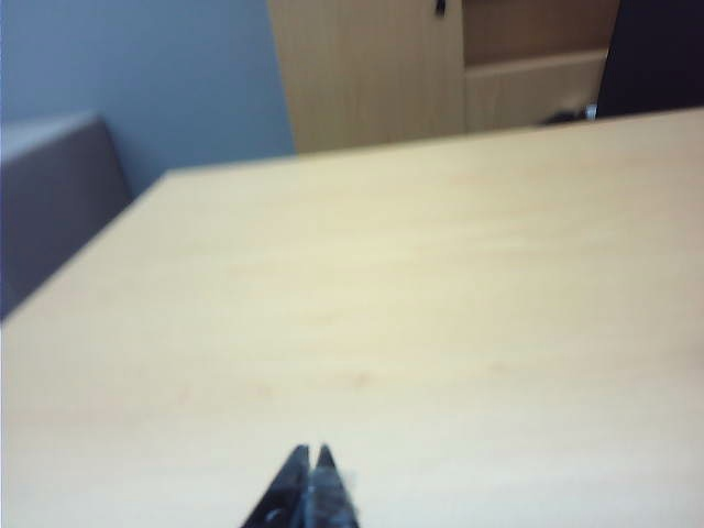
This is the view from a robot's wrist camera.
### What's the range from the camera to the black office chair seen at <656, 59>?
roughly 131.7cm

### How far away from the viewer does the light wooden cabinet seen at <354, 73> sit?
roughly 148.7cm

